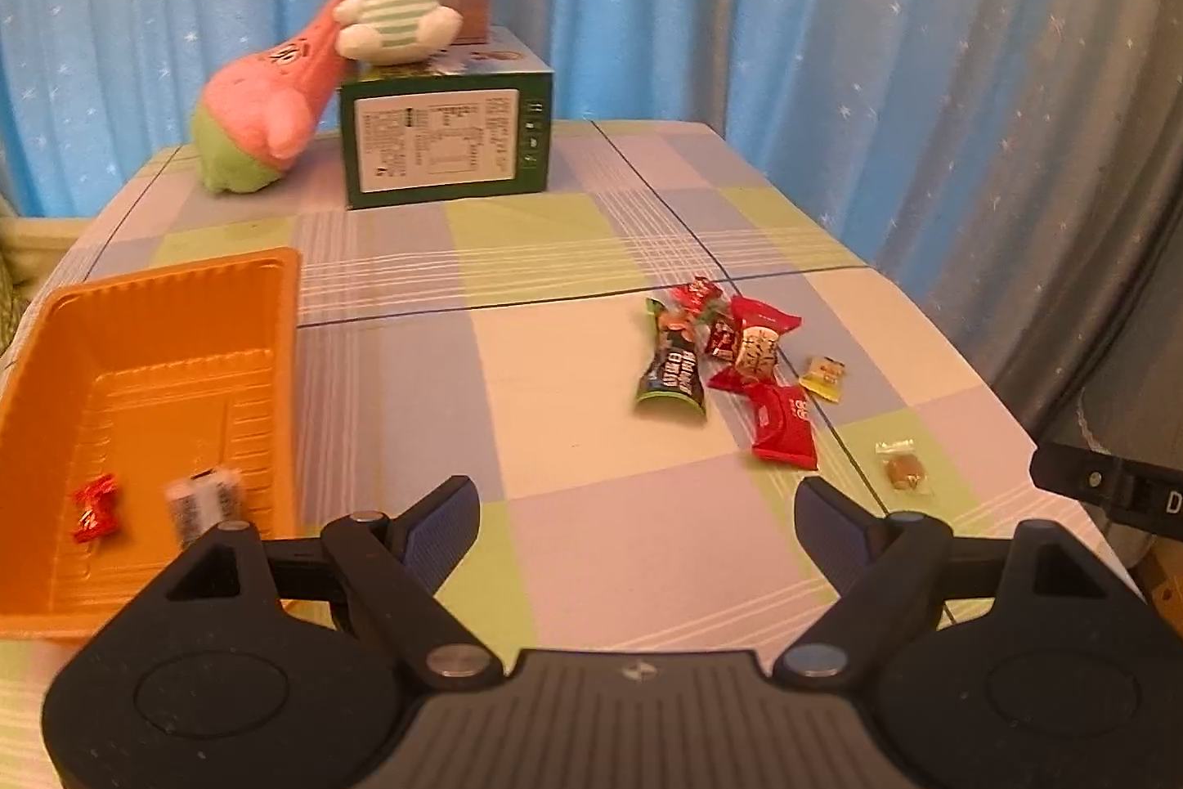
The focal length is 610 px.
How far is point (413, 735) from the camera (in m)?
0.047
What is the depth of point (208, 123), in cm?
49.1
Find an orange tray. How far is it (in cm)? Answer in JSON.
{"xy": [152, 378], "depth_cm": 33.6}
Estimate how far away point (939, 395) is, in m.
0.445
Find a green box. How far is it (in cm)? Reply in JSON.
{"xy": [456, 124], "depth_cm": 53.5}
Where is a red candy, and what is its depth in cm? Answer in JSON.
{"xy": [783, 431], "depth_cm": 37.3}
